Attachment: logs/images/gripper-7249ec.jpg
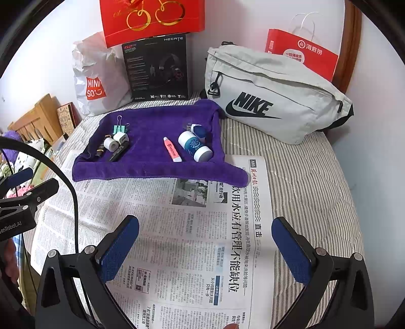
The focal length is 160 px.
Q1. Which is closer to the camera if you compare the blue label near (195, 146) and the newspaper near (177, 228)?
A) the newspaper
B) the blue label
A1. A

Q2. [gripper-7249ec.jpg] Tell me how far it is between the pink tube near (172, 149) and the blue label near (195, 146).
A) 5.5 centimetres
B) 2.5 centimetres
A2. A

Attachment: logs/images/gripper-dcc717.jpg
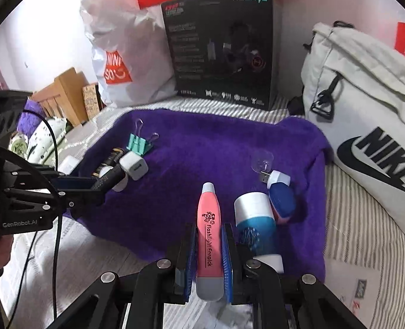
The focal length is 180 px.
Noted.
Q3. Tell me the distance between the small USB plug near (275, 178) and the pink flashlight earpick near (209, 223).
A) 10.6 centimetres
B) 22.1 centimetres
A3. A

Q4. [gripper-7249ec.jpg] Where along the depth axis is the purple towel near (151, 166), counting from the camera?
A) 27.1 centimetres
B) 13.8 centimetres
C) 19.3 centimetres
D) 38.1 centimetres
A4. A

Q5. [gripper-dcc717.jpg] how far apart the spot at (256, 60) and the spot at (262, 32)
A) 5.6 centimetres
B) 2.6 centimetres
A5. A

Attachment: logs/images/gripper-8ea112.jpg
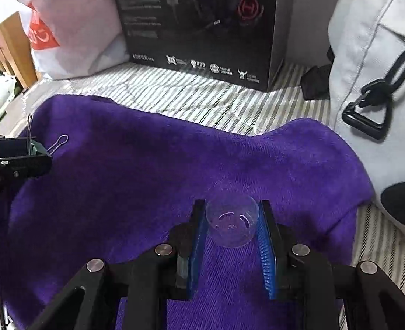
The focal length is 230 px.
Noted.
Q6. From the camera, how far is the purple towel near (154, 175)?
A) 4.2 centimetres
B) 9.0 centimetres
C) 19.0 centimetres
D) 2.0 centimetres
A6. C

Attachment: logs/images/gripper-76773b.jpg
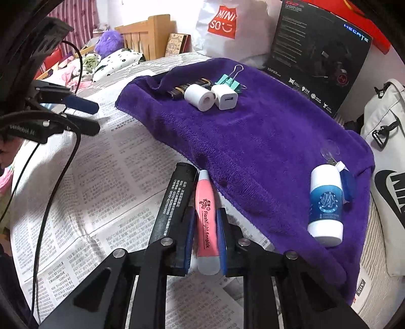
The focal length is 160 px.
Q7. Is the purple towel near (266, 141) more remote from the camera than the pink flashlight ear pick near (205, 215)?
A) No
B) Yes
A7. B

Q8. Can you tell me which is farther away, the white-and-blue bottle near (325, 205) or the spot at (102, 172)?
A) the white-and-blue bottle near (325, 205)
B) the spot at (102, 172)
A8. B

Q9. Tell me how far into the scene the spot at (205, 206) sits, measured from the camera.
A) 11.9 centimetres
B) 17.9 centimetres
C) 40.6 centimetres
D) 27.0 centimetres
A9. A

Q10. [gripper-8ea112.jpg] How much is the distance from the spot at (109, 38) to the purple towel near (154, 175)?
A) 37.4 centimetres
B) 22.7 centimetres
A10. B

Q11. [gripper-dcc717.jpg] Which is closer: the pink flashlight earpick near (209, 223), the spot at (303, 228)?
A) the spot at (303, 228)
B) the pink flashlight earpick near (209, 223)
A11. B

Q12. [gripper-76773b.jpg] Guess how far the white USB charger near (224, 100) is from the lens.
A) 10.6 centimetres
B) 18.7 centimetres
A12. B

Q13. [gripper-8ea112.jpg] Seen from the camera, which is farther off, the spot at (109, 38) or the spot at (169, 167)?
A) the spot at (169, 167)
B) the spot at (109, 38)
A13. B

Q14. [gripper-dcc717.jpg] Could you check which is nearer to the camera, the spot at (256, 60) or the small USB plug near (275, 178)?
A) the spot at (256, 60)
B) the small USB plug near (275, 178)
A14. B

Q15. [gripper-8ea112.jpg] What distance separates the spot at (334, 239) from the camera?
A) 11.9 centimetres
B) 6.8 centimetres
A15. A

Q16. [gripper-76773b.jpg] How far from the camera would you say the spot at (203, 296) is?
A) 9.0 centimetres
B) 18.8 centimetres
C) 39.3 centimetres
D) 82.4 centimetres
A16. A

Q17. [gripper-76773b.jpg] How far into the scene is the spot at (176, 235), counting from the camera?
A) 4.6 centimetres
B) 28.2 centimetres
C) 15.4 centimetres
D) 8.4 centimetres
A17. D

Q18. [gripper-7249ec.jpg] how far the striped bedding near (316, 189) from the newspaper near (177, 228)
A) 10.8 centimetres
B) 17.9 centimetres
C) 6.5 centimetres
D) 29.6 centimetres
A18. D

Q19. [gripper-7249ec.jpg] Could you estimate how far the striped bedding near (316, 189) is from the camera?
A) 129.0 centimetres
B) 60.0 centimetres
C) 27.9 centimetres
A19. C

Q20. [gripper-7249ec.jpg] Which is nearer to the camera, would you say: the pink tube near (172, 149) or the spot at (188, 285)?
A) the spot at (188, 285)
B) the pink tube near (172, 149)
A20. A

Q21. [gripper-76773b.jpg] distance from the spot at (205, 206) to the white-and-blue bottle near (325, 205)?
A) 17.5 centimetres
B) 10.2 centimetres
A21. B

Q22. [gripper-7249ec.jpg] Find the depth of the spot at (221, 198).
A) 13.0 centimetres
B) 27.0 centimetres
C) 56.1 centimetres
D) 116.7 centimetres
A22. B

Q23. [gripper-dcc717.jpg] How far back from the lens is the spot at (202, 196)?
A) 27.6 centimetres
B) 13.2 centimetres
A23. B

